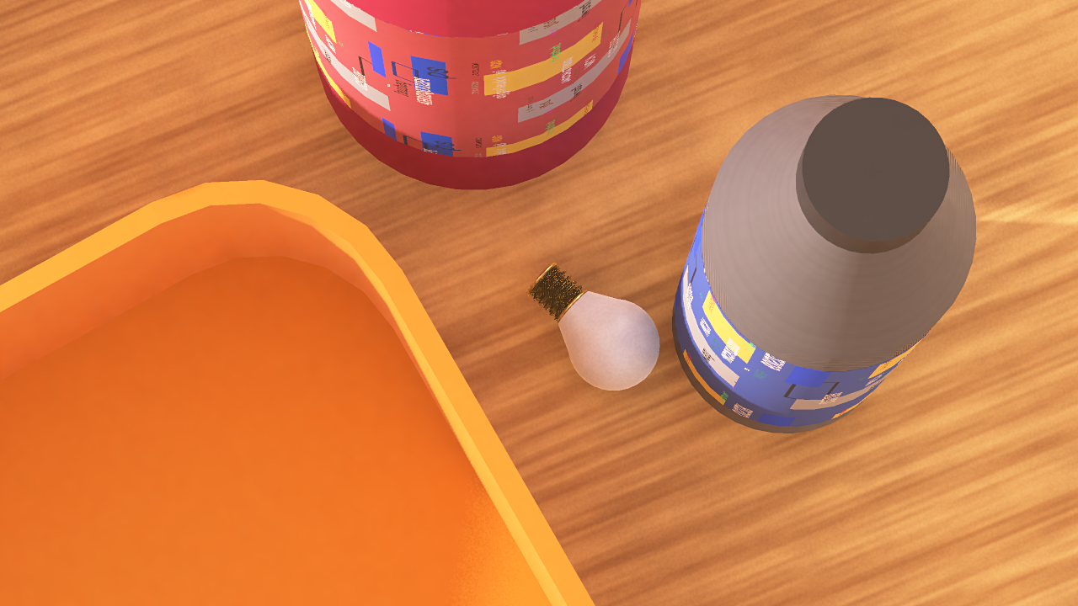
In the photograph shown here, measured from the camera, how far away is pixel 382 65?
0.635 metres

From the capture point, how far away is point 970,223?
609 mm

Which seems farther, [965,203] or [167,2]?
[167,2]

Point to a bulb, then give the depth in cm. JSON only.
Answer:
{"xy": [599, 332], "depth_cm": 71.7}

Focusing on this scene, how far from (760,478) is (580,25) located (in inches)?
6.67

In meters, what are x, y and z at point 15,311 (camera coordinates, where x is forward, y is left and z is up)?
(0.676, 0.129, -0.002)

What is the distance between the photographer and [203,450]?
731mm

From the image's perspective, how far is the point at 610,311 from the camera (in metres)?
0.720

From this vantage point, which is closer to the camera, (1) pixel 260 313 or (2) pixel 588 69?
(2) pixel 588 69

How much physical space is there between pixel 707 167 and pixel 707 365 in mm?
76

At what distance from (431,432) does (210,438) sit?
0.059 m

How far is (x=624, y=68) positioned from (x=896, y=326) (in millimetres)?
150

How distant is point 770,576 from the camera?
0.730 metres

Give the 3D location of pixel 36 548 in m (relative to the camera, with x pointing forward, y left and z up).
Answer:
(0.726, 0.133, -0.065)

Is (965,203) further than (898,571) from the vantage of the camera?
No

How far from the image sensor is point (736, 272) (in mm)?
604

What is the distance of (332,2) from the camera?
609 mm

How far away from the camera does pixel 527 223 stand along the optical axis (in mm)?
746
